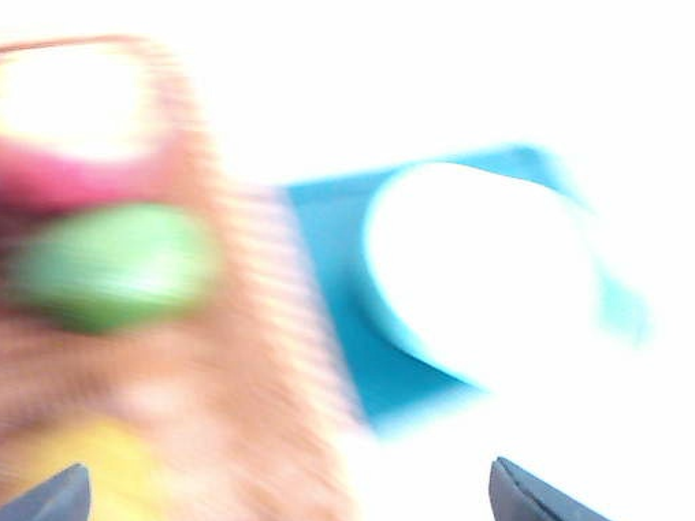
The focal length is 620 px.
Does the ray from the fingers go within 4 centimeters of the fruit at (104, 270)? no
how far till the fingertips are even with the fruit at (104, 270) 15.5 centimeters
